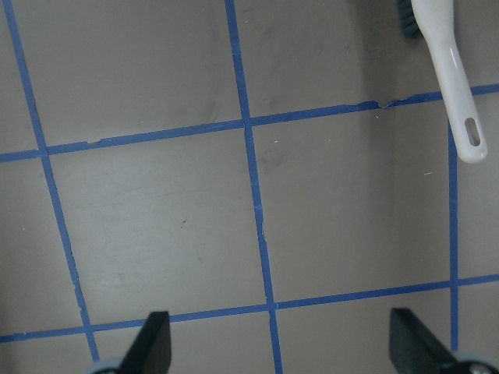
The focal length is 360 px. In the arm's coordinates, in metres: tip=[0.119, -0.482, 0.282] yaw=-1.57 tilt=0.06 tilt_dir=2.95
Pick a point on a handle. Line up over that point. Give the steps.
Handle: pixel (456, 93)
Spot straight below the gripper: (264, 198)
Offset right in the image ≈ 0.181 m
Offset up in the image ≈ 0.116 m
Image right, in the arm's axes = (cos(yaw), sin(yaw)) = (cos(-1.57), sin(-1.57)) = (0.001, -1.000)
Image up, in the arm's axes = (-sin(yaw), cos(yaw)) = (1.000, 0.001)
Move = offset right × image right + offset up × image up = 0.181 × (0.001, -1.000) + 0.116 × (1.000, 0.001) = (0.116, -0.181) m
New position = tip + move = (0.119, -0.482) + (0.116, -0.181) = (0.235, -0.663) m
Distance to move = √(0.116² + (-0.181)²) = 0.215 m
Lined up before the move (within 0.02 m)? 0.215 ≥ 0.02, so no
